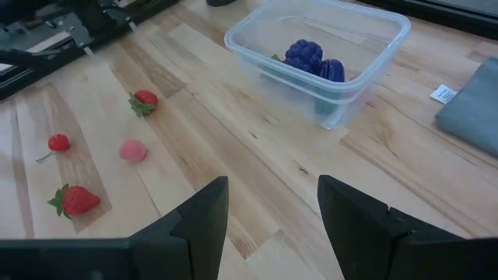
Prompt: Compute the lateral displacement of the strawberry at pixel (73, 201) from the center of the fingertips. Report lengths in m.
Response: Roughly 0.209m left.

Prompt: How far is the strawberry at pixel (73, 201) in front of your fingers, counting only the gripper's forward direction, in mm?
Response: About 143mm along the axis.

